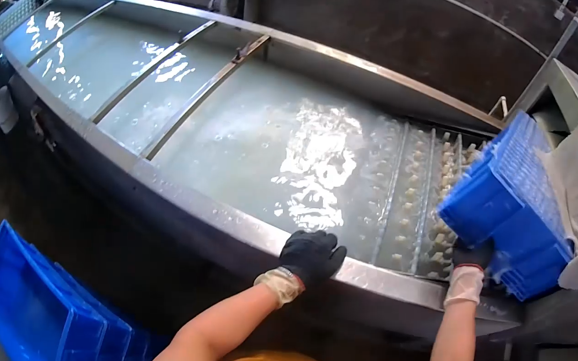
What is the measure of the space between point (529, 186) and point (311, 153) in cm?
59.6

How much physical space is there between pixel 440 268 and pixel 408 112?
56.7 centimetres

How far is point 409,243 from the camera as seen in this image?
0.674m

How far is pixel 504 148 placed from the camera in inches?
18.53

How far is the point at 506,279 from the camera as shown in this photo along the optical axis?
1.566ft

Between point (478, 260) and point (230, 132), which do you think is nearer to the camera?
point (478, 260)

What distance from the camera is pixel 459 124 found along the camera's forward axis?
87.5 cm

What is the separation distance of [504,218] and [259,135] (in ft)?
2.293

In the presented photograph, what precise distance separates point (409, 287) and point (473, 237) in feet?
0.616

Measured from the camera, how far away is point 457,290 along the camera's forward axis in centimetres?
42.9

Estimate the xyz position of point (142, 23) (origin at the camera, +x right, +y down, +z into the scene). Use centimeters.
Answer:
(-81.0, -74.6, 114.4)

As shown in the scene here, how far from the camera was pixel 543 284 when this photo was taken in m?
0.421

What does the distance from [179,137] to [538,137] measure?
1.069m

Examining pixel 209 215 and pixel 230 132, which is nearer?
pixel 209 215

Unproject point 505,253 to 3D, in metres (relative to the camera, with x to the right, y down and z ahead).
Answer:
(0.452, 0.176, 0.462)

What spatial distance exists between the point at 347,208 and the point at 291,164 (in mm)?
203

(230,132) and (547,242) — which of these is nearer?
(547,242)

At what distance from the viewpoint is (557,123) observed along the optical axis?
637mm

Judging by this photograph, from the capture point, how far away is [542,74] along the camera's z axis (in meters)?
0.631

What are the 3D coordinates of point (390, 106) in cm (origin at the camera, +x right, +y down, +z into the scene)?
(35.9, -26.6, 93.6)

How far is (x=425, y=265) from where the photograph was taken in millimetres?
634
